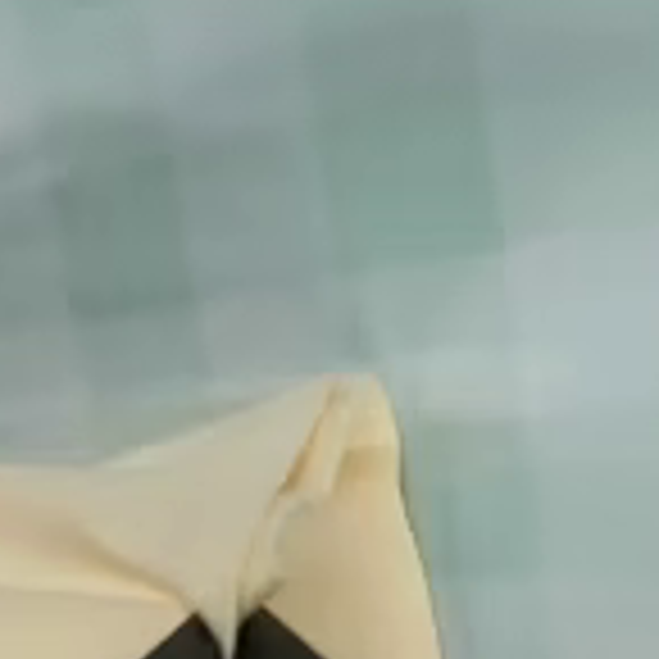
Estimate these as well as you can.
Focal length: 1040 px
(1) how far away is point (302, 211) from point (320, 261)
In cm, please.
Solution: 1.4
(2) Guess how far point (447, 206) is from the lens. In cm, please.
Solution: 25.7
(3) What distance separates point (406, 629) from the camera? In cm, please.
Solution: 26.3
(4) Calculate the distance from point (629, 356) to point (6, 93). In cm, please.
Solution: 18.4
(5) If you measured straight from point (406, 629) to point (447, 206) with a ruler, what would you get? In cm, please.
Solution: 10.6
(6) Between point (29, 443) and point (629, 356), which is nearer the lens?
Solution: point (629, 356)
